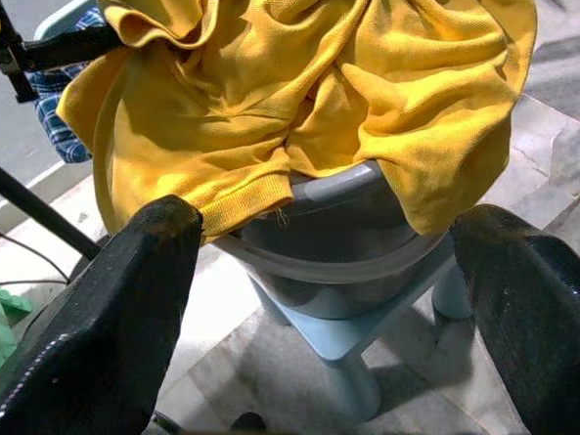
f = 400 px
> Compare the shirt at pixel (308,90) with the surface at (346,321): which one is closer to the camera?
That's the shirt at pixel (308,90).
